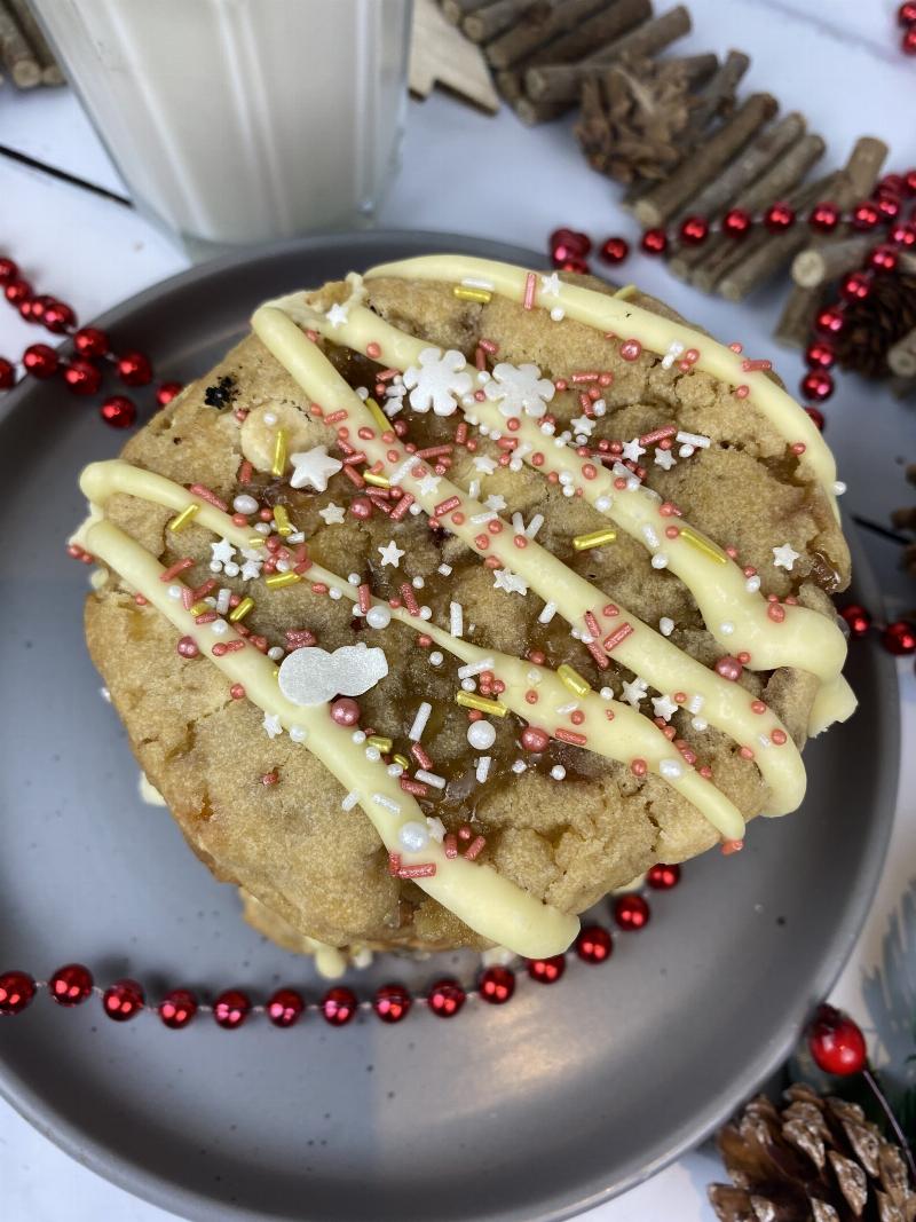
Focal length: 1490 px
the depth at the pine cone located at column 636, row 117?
~435 mm
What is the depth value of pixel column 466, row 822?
~335 mm
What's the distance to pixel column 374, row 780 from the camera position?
~327 mm
